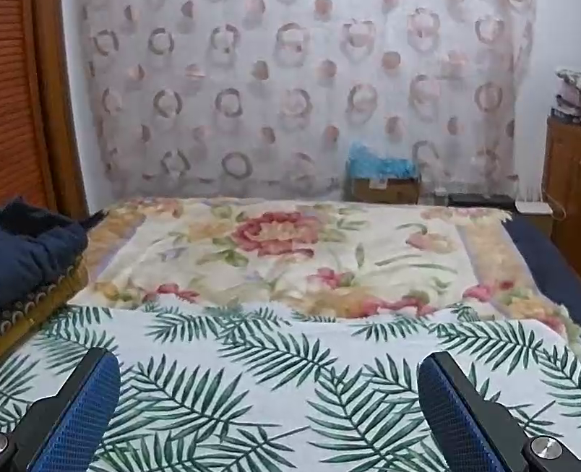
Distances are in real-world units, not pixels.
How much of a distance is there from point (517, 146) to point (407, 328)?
196.6 centimetres

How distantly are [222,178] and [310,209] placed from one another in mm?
883

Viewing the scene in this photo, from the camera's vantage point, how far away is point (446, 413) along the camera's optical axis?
0.098m

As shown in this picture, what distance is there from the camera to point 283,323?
0.447 metres

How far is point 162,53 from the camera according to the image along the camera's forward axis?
2.024 m

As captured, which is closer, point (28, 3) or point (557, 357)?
point (557, 357)

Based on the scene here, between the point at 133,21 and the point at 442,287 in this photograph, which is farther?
the point at 133,21

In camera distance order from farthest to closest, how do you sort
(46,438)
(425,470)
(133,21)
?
1. (133,21)
2. (425,470)
3. (46,438)

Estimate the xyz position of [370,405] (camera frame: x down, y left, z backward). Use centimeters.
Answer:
(13.5, -6.5, -33.7)

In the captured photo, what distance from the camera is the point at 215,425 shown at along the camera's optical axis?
1.047 ft

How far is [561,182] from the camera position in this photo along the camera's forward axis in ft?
6.133

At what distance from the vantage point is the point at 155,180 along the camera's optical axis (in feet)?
7.527

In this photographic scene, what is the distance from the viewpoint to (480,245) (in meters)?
1.215

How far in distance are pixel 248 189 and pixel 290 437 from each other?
1.992m

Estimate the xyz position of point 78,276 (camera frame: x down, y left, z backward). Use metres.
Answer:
(0.049, 0.252, -0.489)

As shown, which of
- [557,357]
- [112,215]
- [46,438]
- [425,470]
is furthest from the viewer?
[112,215]

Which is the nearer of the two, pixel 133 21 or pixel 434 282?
pixel 434 282

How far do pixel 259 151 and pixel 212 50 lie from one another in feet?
1.810

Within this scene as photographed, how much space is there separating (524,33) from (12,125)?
2.162m

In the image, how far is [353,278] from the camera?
1073 mm

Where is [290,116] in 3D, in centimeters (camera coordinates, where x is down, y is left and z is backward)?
(-57.3, -0.1, -209.7)

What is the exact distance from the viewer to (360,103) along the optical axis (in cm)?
203.9

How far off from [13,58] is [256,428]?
1.284 m
